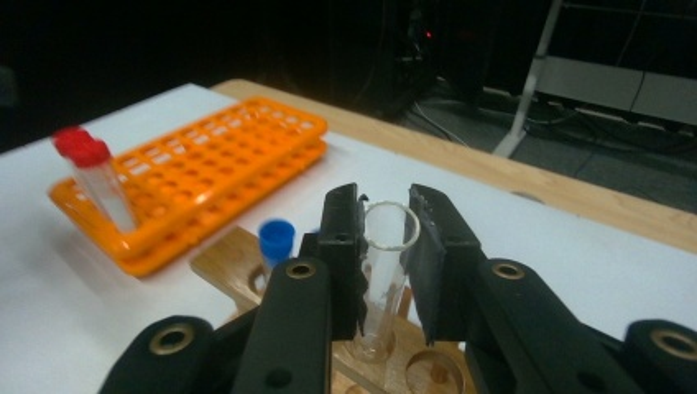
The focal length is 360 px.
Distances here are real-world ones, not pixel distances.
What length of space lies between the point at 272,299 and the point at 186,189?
0.273m

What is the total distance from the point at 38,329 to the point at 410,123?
5.591 feet

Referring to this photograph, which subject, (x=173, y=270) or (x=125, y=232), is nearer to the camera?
(x=125, y=232)

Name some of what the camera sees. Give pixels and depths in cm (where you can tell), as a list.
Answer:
- uncapped clear test tube [387, 271]
- blue-capped tube [276, 242]: 15.6 cm
- wooden rack [239, 265]: 19.0 cm

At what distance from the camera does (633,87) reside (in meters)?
1.331

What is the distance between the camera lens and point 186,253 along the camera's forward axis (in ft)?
1.017

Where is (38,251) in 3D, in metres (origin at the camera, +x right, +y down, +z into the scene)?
(-0.273, 0.049, 0.313)

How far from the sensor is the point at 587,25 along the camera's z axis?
1539 mm

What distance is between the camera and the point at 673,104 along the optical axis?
129.5 cm

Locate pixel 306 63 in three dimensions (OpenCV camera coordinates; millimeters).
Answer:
(-184, -597, 1597)

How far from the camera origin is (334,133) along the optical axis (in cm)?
47.2

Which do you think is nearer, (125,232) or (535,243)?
(125,232)

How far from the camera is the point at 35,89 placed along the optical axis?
0.887m

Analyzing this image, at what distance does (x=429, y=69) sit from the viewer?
2.027 m

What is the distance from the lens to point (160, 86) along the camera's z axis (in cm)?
123.8

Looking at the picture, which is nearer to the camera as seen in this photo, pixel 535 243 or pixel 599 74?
pixel 535 243

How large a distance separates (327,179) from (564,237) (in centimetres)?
23.7

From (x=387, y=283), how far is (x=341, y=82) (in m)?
1.612
